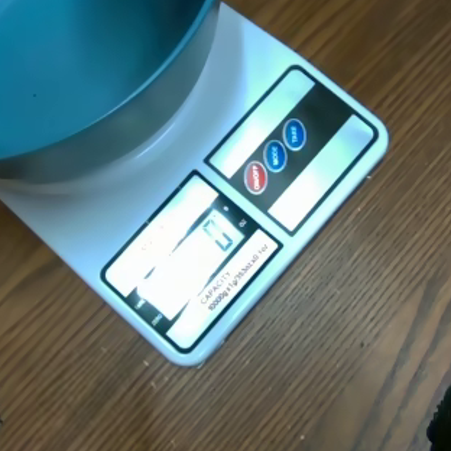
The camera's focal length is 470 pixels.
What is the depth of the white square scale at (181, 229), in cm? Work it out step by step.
Real size ≈ 15.1 cm
Opposite edges: (85, 280), (296, 54)
Size in pixels = √((296 − 85)² + (280 − 54)²) = 309 px
Depth = focal length × real size / size in pixels = 470 × 15.1 / 309 = 23.0 cm
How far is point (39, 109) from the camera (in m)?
0.22
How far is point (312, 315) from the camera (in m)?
0.23
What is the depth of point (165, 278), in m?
0.22
